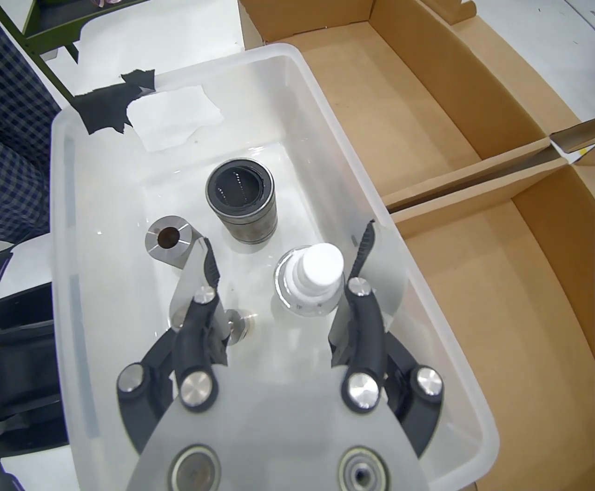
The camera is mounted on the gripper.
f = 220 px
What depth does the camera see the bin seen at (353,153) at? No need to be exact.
14cm
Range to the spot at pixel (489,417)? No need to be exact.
10cm
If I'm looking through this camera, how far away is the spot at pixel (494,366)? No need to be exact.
18cm
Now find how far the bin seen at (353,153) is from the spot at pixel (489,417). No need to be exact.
16cm
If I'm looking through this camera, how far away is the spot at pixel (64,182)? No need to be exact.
15cm
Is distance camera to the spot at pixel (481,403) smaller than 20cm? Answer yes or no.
yes
